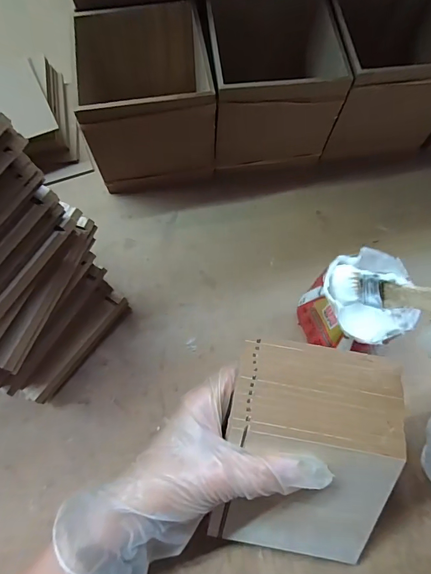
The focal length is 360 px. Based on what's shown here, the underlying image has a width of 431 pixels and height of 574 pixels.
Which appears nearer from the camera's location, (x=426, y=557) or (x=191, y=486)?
(x=191, y=486)

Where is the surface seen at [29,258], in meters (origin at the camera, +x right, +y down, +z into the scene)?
(-0.104, -0.016, 0.201)

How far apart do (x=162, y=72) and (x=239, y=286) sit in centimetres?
23.4

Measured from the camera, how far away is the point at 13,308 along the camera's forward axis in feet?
0.667

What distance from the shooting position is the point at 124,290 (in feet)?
1.105

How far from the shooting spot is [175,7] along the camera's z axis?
32.3cm

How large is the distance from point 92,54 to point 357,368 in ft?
1.192

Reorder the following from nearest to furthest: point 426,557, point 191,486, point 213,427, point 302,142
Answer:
point 191,486, point 213,427, point 426,557, point 302,142

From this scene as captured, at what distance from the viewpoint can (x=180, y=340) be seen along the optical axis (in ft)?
1.058

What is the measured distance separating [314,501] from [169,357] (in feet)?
0.504

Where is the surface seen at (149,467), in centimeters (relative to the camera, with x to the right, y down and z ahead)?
(-4.1, 11.3, 22.6)

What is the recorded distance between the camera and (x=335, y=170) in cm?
39.0

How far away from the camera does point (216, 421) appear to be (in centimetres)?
23.9

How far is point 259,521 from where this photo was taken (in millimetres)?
253

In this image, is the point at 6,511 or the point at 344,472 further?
the point at 6,511

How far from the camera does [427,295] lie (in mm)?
210

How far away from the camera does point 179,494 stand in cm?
21.3

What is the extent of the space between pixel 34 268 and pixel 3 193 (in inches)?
1.98

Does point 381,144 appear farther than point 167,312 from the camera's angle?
Yes

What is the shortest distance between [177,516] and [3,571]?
0.518 feet

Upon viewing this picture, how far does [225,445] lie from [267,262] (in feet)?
0.588

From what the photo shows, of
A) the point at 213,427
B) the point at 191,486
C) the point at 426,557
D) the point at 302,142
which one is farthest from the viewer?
the point at 302,142

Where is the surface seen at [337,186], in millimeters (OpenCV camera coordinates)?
(131, -107, 387)
